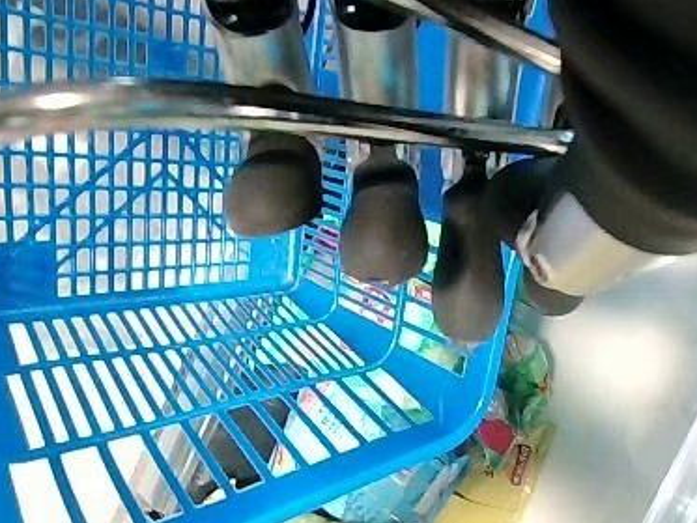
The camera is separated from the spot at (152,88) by 86mm.
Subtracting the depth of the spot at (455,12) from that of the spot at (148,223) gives 333mm.
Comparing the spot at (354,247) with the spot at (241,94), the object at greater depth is the spot at (354,247).
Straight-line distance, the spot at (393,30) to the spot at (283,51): 25mm.
